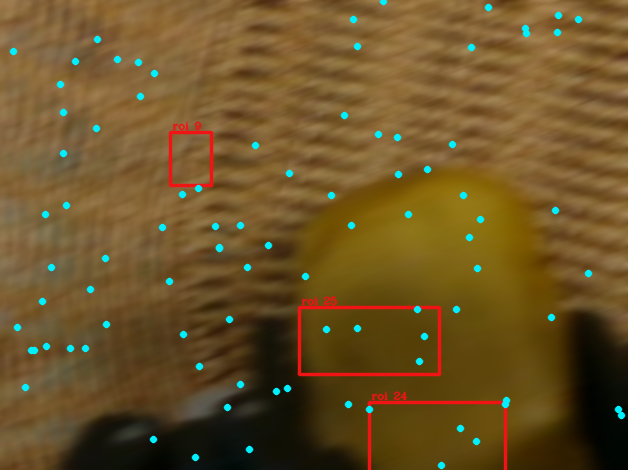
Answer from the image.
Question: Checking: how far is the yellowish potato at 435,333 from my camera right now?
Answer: 0.172m

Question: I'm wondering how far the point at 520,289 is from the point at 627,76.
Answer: 0.073m

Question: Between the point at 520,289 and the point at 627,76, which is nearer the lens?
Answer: the point at 520,289

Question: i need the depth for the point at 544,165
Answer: 0.223m

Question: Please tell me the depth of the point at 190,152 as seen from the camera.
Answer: 0.243m

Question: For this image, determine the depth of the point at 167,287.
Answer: 0.240m

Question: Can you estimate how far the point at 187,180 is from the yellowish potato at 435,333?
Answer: 0.093m

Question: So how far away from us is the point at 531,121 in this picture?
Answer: 0.225m

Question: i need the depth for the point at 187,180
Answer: 0.242m

